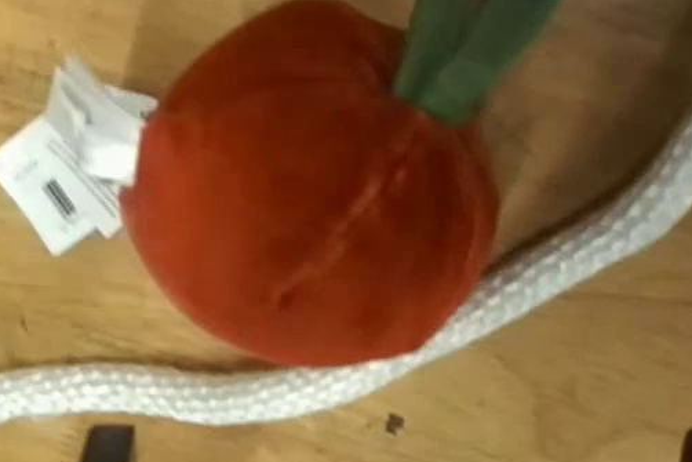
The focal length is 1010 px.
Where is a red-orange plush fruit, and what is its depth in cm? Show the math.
Pixel: (309, 202)
Edges: (200, 57), (422, 342)
Apparent span = √((422 − 200)² + (342 − 57)²) = 361 px
Physical span ≈ 7.5 cm
Distance from the camera = focal length × physical span / apparent span = 1010 × 7.5 / 361 = 21.0 cm
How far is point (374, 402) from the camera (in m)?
0.28
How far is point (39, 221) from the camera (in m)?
0.28
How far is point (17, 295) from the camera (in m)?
0.29
